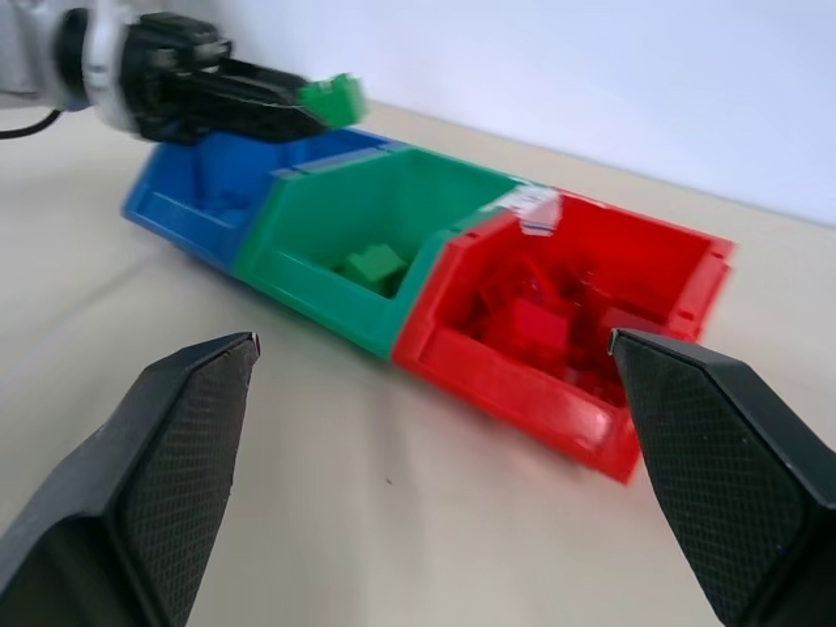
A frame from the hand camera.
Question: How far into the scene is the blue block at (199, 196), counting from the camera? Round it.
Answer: 38 cm.

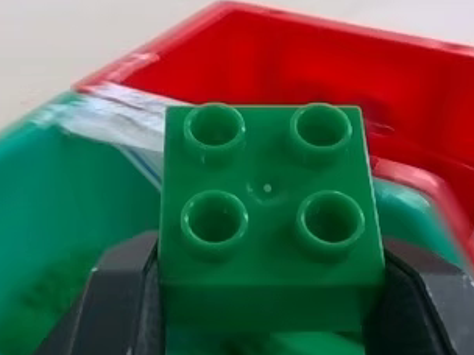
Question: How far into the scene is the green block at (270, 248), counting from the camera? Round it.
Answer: 9 cm.

